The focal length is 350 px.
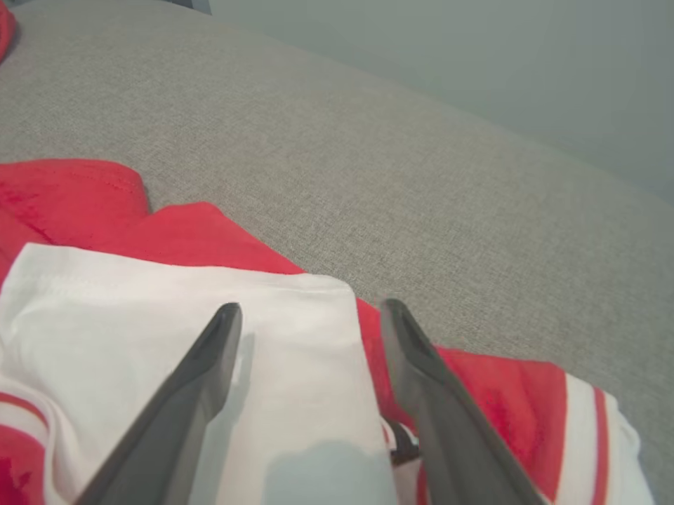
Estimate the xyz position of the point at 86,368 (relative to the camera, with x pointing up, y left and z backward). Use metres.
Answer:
(-0.035, 0.075, -0.097)

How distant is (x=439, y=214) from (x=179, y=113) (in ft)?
0.579

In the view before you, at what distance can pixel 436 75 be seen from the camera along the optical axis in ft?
1.670

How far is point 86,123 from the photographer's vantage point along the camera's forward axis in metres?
0.206

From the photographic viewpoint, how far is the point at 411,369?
0.080 m

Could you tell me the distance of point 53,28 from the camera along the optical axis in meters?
0.282

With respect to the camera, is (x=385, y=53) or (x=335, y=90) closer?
(x=335, y=90)

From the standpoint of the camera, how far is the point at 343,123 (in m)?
0.232

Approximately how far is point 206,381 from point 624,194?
262 millimetres

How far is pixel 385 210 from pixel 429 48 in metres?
0.409

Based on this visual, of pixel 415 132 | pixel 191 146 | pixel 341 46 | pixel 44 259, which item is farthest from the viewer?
pixel 341 46

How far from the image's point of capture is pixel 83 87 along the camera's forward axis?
0.753 ft

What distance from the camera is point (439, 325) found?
0.154 m

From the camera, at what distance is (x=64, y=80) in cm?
23.4

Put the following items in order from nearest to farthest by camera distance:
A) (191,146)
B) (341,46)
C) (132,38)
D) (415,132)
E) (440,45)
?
(191,146) → (415,132) → (132,38) → (440,45) → (341,46)

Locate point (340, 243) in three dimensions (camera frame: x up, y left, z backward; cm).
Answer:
(0.5, -0.1, -17.3)

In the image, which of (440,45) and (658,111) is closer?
(658,111)

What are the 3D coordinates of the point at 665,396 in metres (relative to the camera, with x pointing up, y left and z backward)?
(-0.060, -0.136, -0.150)

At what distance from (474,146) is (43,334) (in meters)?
0.244

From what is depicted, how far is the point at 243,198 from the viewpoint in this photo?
0.598 ft

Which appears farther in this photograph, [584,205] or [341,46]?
[341,46]

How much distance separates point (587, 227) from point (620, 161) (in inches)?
14.27
